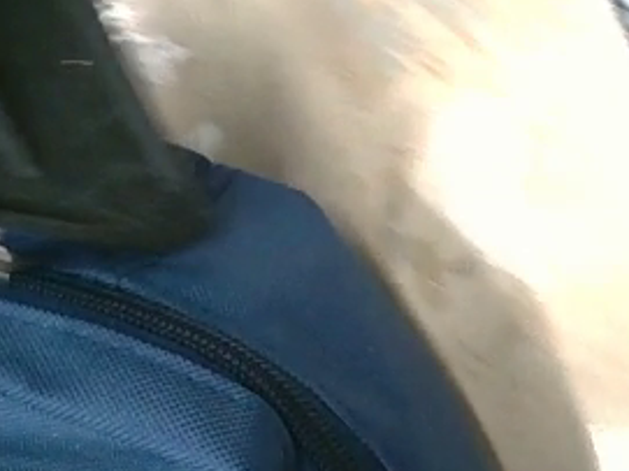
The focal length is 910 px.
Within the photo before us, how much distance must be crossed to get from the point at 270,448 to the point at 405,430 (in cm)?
4.4

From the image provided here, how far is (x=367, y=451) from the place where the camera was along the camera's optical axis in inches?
6.81

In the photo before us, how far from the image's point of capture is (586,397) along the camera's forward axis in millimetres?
220

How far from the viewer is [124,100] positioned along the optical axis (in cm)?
15.8

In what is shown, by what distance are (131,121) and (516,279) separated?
109 mm

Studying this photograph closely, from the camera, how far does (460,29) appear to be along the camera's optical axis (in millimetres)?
228

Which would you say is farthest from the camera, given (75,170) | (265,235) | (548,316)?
(548,316)

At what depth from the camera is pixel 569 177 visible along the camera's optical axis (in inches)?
8.64

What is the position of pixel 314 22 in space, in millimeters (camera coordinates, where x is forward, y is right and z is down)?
(244, 0, -54)

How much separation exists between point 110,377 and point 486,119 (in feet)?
0.388

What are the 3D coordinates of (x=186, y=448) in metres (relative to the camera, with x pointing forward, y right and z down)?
(0.147, -0.021, 0.035)

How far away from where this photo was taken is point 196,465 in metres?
0.147

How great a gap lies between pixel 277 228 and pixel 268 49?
0.240ft

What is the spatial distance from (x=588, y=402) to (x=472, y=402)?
30 millimetres

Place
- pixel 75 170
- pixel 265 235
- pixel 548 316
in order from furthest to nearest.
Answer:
pixel 548 316
pixel 265 235
pixel 75 170

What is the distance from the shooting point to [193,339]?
163 millimetres

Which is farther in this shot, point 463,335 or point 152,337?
point 463,335

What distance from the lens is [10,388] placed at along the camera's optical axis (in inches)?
6.01

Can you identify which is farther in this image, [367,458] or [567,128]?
[567,128]

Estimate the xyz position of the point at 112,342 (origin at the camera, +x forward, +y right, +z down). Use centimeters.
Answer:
(15.8, -3.5, 1.9)

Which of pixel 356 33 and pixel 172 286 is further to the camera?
pixel 356 33

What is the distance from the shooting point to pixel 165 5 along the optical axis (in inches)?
10.30

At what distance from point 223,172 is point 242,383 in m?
0.056
